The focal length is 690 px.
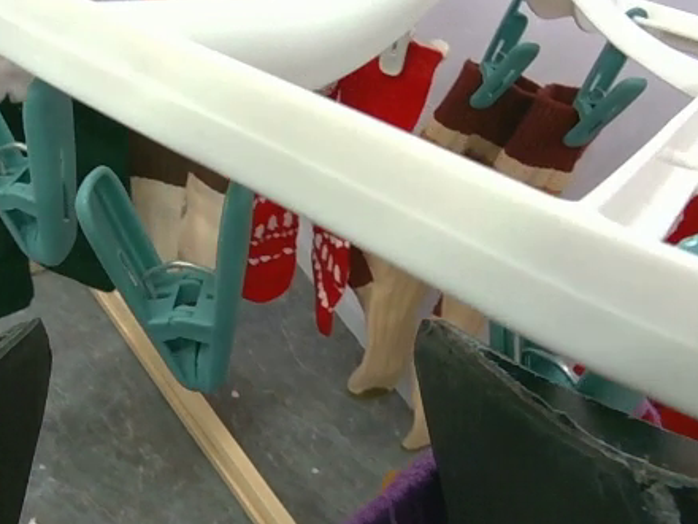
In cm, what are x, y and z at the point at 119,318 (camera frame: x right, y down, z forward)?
(-21.8, 5.4, 62.7)

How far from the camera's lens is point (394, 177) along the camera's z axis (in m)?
0.11

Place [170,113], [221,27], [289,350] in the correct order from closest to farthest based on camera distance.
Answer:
[170,113] → [221,27] → [289,350]

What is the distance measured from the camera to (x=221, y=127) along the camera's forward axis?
0.12m

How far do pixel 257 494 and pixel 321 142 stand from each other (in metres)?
0.46

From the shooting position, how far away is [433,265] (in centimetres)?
10.8

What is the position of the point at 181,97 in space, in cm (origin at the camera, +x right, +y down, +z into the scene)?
(-3.0, -2.9, 12.0)

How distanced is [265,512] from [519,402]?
0.47 meters

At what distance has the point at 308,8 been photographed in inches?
6.07

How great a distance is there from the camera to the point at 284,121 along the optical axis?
0.11 meters

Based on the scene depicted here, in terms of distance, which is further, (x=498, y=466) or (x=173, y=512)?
(x=173, y=512)

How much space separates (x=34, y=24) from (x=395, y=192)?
84mm

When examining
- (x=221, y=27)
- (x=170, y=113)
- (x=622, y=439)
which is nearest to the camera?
(x=622, y=439)

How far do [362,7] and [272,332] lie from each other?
543mm

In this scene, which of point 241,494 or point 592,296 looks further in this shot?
point 241,494

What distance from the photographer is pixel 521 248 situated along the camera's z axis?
0.338 ft

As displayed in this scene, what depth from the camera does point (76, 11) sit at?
127mm

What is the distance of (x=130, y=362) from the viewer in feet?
1.99

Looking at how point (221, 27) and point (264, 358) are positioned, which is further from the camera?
point (264, 358)

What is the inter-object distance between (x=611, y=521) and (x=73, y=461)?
532mm

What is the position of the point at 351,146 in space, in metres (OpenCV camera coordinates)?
(0.000, -0.018, 0.109)

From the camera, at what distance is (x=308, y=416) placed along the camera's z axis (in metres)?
0.63
